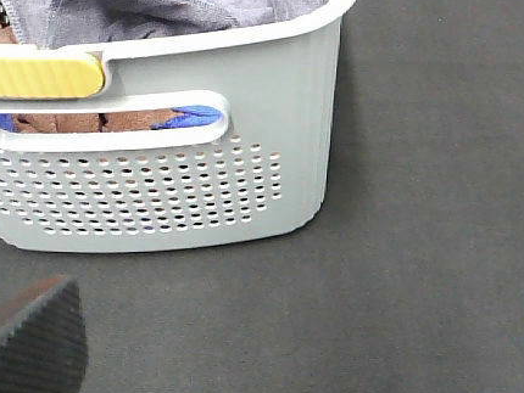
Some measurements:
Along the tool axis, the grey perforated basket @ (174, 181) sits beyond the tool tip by 22 cm.
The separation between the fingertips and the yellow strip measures 20 cm.
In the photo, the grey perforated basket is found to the left of the gripper.
